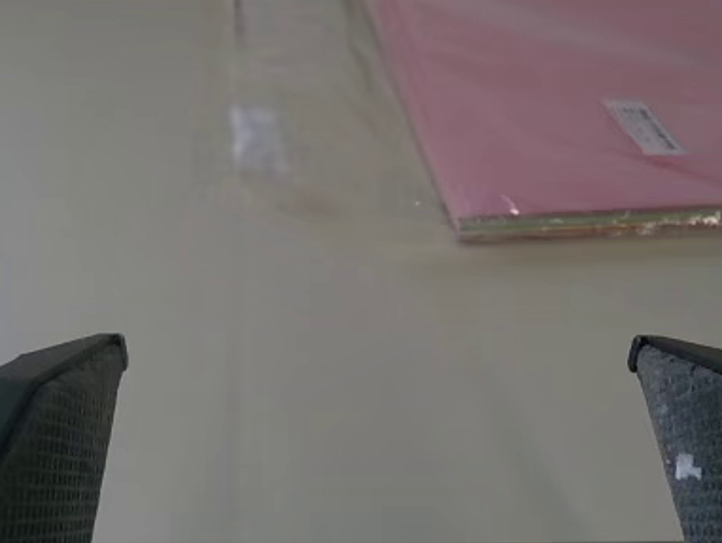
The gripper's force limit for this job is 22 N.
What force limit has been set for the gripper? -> The gripper's force limit is 22 N.
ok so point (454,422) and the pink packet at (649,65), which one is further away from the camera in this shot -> the pink packet at (649,65)
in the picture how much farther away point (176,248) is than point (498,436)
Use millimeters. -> 60 millimeters
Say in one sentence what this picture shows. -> It shows two dark gripper fingers above a pale surface, with a plastic-wrapped stack of flat sheets, pink on top, at the upper right.
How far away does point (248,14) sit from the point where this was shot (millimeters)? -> 450 millimeters
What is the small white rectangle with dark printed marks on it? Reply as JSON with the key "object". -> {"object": "label"}
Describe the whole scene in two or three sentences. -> A pale, smooth surface fills most of the view, with a stack of flat sheets in clear plastic wrapping at the upper right. The top sheet is pink and a small white label sits on the wrapping, while more clear plastic lies to the left of the stack. Two dark, textured gripper fingers show at the lower left and lower right.
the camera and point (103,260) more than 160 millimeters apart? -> yes
